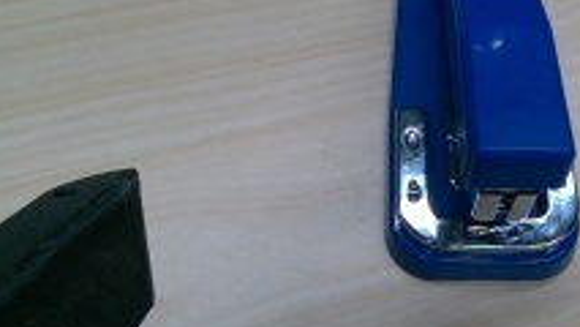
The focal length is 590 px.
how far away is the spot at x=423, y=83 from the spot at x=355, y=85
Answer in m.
0.029 m.

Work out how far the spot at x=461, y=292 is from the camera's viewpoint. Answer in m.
0.169 m.

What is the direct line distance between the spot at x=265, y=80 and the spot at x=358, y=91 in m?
0.033 m.

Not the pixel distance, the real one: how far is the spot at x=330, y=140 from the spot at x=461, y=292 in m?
0.066 m.

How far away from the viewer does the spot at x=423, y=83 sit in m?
0.187 m.

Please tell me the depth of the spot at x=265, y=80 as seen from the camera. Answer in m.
0.214 m.

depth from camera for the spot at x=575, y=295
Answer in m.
0.164 m.

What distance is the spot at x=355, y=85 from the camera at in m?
0.208 m.

